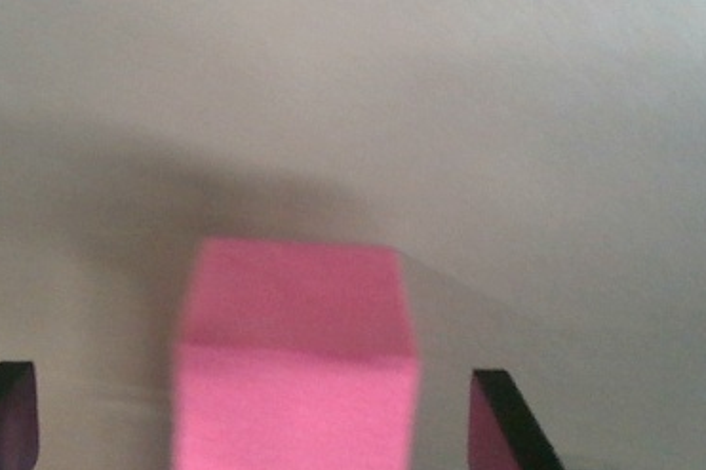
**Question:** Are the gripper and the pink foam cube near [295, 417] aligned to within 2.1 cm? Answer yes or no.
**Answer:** Yes

